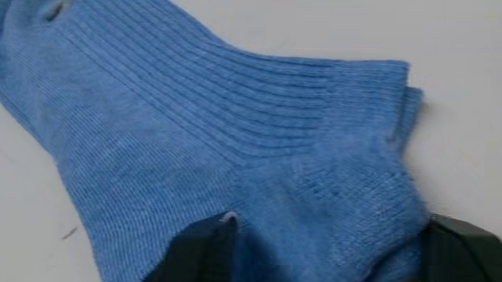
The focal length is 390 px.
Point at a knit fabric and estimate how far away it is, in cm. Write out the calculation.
Location: (169, 128)
Edges: (76, 206), (339, 60)
Span in the image = √((339 − 76)² + (206 − 60)²) = 301 px
Physical span ≈ 9.3 cm
Distance = focal length × physical span ÷ span in the image = 390 × 9.3 ÷ 301 = 12.0 cm
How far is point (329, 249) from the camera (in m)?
0.090
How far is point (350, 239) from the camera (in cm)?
8.8
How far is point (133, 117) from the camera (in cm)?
13.4
